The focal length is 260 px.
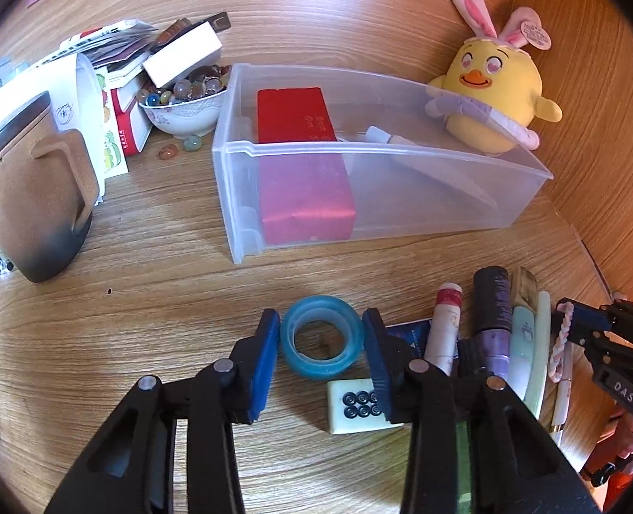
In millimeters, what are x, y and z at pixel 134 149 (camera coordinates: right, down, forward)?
(-172, -99, 188)

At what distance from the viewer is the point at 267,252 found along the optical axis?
159mm

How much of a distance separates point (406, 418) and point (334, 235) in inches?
4.50

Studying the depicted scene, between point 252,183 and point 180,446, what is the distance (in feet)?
0.419

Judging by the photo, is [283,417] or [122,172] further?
[122,172]

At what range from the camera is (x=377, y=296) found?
0.489ft

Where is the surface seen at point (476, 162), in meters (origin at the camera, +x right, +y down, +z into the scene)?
(0.092, -0.054, 0.124)

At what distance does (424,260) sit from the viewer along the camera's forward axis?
6.70 inches

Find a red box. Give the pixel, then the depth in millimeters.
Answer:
[300, 161], 105 millimeters

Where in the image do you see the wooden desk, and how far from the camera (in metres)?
(150, 281), 0.136 metres

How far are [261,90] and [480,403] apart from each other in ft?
0.779

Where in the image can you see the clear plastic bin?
(365,174)

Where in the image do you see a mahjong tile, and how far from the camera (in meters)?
[352, 405], 0.096 meters

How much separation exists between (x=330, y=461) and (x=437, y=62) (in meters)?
0.475

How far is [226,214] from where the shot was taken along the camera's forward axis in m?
0.118

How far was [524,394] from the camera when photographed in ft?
0.328

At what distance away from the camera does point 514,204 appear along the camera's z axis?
0.174 m

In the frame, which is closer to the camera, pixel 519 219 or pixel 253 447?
pixel 253 447

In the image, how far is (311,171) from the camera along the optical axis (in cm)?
11.1

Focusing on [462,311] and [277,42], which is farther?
[277,42]

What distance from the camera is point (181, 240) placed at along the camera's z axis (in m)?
0.156

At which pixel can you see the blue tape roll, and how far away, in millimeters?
(320,336), 131 millimeters
